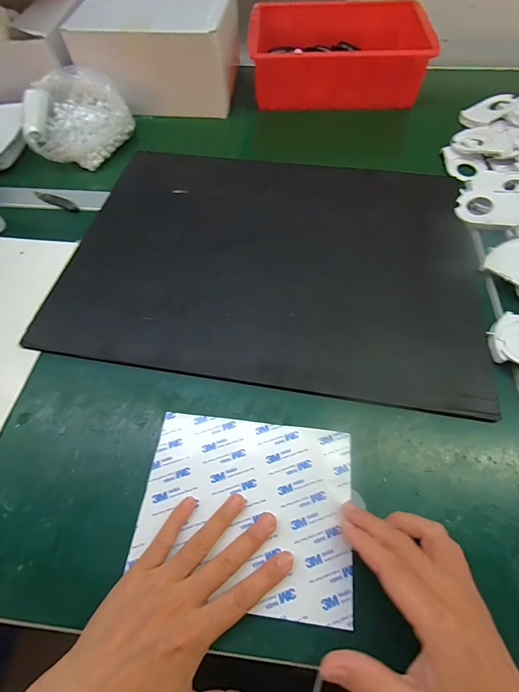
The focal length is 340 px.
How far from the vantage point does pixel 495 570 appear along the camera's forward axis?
0.26 meters

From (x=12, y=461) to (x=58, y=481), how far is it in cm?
5.1

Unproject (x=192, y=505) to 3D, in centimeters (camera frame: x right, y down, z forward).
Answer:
(-5.6, 13.3, 28.1)

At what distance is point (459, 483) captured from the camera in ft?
0.95

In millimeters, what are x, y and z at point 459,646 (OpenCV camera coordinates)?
(113, 171, 195)

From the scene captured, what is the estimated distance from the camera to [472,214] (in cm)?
43.2

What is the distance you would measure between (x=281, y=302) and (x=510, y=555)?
296 mm

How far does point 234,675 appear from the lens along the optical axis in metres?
0.40

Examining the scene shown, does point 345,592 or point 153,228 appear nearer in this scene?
point 345,592

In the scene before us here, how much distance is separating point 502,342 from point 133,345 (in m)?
0.38

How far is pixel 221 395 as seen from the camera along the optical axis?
334mm

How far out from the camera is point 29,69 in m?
0.67

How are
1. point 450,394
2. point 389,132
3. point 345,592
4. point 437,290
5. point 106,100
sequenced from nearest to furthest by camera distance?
point 345,592 < point 450,394 < point 437,290 < point 106,100 < point 389,132

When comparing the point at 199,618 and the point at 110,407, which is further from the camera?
the point at 110,407

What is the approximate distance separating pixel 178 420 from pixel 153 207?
11.89 inches

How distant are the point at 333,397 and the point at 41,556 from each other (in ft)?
0.92

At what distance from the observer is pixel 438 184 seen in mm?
459

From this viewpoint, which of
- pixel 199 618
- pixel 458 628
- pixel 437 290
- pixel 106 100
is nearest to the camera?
pixel 458 628

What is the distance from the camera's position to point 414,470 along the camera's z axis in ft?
0.97

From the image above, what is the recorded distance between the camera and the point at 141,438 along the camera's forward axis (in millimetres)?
315

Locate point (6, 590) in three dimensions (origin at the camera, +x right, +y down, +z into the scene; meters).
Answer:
(-0.194, 0.187, 0.257)

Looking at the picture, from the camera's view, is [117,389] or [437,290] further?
[437,290]

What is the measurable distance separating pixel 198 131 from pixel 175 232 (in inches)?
12.56
